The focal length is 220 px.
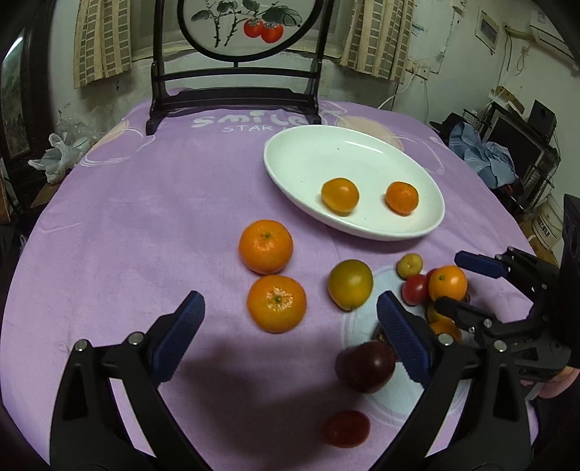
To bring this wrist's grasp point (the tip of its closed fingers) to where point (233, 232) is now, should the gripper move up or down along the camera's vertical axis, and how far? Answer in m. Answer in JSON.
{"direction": "up", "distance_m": 0.033}

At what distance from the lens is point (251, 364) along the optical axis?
0.446ft

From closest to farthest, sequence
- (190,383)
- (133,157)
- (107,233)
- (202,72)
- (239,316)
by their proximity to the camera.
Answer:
(190,383), (239,316), (107,233), (133,157), (202,72)

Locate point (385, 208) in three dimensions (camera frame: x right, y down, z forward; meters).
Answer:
(0.122, -0.027, 0.265)

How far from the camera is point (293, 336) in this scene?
15.6 cm

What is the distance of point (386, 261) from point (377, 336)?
8.8cm

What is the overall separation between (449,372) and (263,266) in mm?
146

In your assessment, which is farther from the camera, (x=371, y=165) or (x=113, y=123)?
(x=113, y=123)

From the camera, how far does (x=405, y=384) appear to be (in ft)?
0.428

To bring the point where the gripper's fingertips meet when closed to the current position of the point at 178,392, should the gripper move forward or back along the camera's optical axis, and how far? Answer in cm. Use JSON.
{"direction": "back", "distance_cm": 2.1}

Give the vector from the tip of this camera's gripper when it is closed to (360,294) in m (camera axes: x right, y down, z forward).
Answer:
(0.054, 0.014, 0.029)

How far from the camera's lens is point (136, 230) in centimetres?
19.1

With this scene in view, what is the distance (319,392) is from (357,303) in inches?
2.93

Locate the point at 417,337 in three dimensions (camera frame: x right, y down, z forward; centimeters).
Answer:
(4.9, 4.2, 6.8)

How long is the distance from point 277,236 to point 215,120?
335 mm

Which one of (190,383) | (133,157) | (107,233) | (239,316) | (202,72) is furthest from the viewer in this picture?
(202,72)

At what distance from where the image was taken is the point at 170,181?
0.248m

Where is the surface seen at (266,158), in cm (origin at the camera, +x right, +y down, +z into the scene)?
(-2.7, -8.4, 25.2)

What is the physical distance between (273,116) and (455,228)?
400 millimetres

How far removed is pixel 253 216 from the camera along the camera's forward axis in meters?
0.232

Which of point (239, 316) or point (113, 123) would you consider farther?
point (113, 123)

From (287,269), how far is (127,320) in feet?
0.489

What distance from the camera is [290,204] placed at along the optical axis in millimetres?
253

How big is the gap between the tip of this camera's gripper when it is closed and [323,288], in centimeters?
6.7

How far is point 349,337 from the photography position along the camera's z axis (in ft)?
0.526

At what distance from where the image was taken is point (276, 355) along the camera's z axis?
0.143 meters

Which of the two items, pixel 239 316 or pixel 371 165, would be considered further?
pixel 371 165
